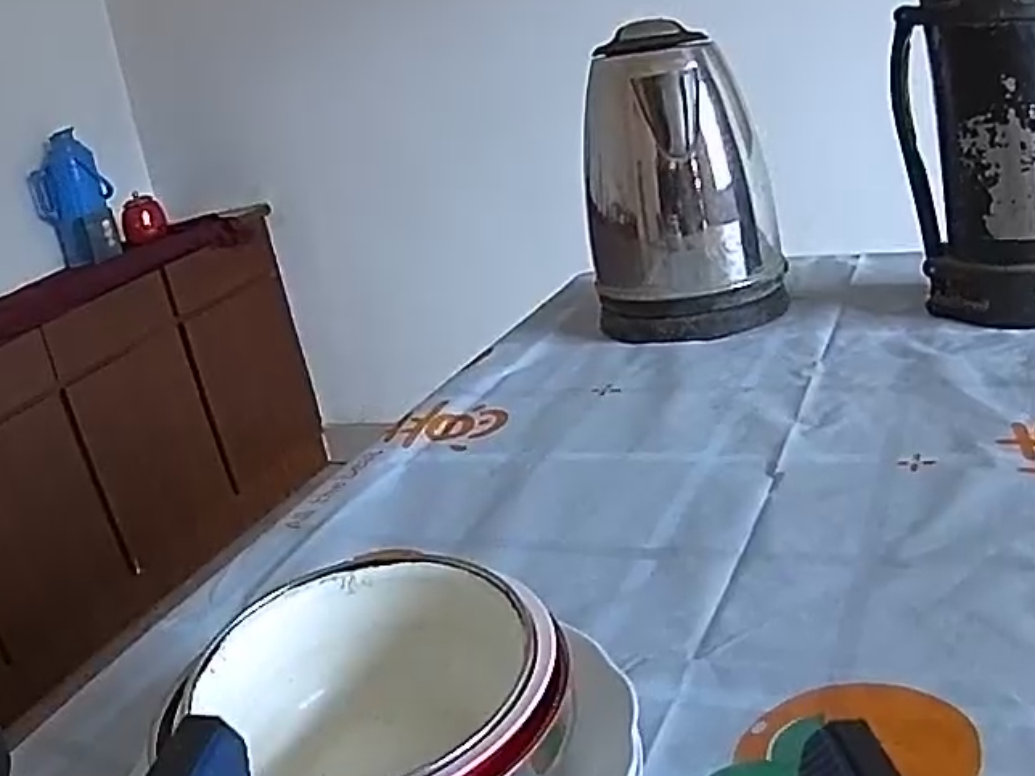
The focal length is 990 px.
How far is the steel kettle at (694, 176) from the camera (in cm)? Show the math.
Actual size ~ 14.4 cm
Edge pixels: (587, 191), (764, 167)
Size in the image = sqrt((764 - 587)**2 + (191 - 167)**2) = 179 px
Depth = focal length * actual size / size in the image = 990 * 14.4 / 179 = 79.6 cm
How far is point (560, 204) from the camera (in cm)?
222.3
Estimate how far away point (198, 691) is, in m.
0.284
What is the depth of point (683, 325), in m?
0.759
